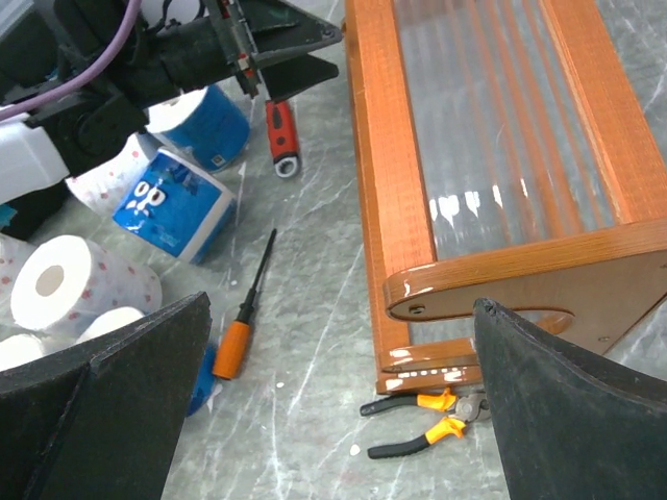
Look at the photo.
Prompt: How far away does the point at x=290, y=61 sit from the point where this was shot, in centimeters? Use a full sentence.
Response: Along the camera's viewing axis, the point at x=290, y=61 is 47.6 centimeters out.

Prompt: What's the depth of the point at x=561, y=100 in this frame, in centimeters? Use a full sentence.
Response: Along the camera's viewing axis, the point at x=561, y=100 is 17.7 centimeters out.

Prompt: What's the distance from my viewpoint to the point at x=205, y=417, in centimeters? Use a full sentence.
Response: From where the picture was taken, the point at x=205, y=417 is about 51.2 centimeters away.

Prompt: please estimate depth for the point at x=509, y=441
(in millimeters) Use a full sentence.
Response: From where the picture was taken, the point at x=509, y=441 is about 111 millimeters away.

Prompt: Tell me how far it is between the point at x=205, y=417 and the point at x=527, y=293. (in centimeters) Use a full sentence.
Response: The direct distance between the point at x=205, y=417 and the point at x=527, y=293 works out to 44.3 centimeters.

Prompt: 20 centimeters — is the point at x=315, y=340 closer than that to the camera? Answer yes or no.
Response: no

